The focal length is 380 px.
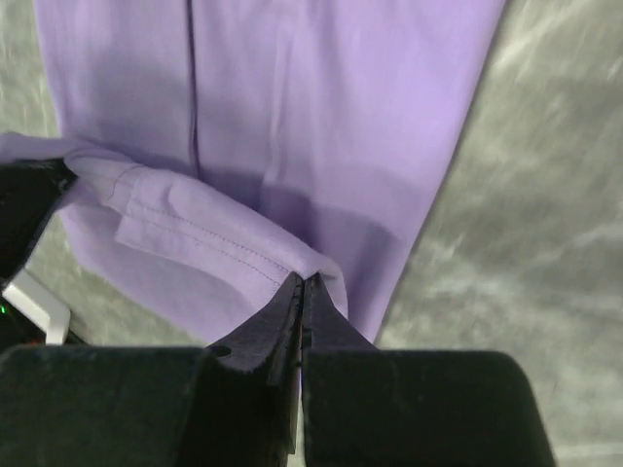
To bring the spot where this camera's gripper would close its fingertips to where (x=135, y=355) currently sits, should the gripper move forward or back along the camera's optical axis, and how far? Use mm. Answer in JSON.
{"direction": "back", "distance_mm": 116}

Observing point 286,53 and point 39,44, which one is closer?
point 286,53

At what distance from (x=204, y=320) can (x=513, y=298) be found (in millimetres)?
204

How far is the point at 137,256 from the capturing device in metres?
0.28

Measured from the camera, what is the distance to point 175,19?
0.19 m

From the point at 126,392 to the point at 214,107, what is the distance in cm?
19.3

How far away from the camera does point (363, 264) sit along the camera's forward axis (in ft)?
0.65

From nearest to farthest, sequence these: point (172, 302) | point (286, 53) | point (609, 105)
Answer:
point (609, 105), point (286, 53), point (172, 302)

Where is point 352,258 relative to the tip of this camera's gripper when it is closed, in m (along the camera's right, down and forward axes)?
(0.023, -0.005, 0.051)

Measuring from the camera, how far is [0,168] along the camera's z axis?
19.6 centimetres

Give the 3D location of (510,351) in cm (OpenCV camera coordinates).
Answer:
(9.5, 6.0, 18.8)

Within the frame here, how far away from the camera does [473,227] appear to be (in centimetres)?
17.1

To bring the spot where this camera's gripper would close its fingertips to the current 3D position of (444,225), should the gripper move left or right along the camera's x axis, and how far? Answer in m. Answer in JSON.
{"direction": "right", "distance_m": 0.063}

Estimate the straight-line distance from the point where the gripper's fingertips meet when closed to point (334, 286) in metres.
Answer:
0.02

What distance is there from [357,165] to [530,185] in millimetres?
73

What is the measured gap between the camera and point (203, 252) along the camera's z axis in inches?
7.88

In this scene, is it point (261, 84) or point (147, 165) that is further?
point (147, 165)

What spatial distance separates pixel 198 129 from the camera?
213 mm

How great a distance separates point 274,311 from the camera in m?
0.10

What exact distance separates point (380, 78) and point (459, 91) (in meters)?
0.03

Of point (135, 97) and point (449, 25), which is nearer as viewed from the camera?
point (449, 25)

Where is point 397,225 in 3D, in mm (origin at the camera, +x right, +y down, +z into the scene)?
(37, -3, 181)

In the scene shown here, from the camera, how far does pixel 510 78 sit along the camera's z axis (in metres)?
0.14

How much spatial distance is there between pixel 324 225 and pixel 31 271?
35.6cm

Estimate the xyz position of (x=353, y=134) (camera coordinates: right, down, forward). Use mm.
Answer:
(16, -44, 174)

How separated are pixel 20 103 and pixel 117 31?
13.0cm

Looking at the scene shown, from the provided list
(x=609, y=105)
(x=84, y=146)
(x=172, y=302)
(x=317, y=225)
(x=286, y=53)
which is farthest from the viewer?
(x=172, y=302)
